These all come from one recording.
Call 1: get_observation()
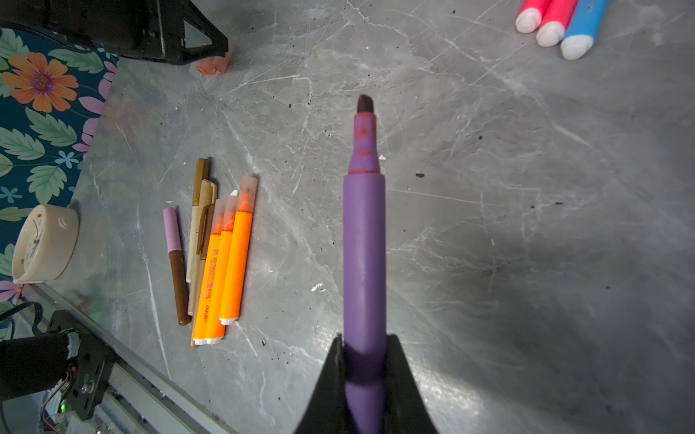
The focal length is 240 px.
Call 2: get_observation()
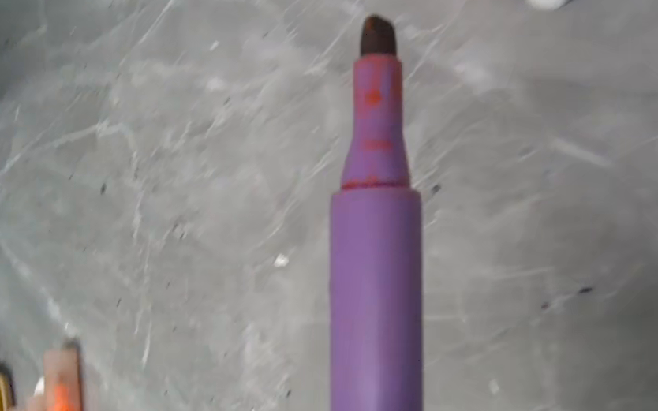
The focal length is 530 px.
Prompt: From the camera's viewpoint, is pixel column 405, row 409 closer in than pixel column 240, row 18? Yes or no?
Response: Yes

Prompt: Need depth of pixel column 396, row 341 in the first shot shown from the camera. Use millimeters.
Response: About 78 mm

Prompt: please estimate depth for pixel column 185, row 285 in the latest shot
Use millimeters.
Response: About 250 mm

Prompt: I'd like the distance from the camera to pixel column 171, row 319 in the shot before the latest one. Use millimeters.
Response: About 271 mm

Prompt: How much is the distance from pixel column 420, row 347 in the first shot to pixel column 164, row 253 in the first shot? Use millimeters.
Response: About 323 mm

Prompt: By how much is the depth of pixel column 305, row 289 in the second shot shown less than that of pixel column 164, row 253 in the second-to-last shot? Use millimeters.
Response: 92 mm

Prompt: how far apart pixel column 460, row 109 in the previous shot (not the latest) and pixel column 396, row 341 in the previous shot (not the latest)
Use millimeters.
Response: About 161 mm

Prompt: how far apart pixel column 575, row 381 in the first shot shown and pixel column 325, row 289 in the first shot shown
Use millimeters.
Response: About 158 mm

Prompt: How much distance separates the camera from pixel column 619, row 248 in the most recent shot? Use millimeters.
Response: About 152 mm

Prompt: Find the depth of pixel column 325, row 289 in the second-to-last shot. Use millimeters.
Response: About 196 mm

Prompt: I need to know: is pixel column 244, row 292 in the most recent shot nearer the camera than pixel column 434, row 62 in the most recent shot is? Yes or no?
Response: No

